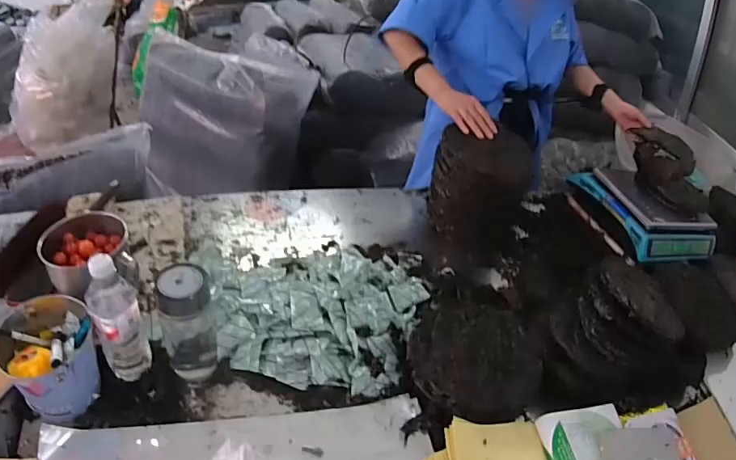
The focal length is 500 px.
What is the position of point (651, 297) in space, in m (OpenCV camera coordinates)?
(0.502, 0.087, 0.762)

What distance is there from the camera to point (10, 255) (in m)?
0.697

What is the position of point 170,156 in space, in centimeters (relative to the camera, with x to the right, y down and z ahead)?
(-72.6, -29.5, 176.3)

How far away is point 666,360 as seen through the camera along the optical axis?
2.392ft

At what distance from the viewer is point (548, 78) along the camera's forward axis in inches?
45.37

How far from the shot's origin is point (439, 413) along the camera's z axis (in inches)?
26.62

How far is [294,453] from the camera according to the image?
60.0 cm

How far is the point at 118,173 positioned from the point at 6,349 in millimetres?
524

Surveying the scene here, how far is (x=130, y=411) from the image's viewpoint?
0.598m

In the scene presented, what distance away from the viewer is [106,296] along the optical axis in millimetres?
566

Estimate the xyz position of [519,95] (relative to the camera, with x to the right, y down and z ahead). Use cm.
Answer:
(38.8, -34.3, 118.1)

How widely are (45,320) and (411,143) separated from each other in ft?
4.758

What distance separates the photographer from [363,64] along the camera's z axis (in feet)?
5.966

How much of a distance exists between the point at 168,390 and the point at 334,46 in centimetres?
172.4

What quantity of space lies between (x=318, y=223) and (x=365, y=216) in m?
0.113

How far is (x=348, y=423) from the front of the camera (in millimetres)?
652
